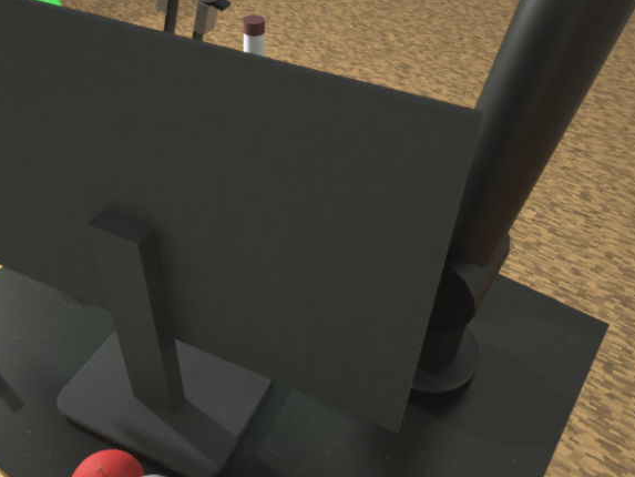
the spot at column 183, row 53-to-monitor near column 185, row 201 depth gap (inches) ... 3.6
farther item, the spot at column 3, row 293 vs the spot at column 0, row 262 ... spot at column 3, row 293
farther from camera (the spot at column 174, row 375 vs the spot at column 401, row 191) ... spot at column 174, row 375
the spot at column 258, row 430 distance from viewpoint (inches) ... 27.5
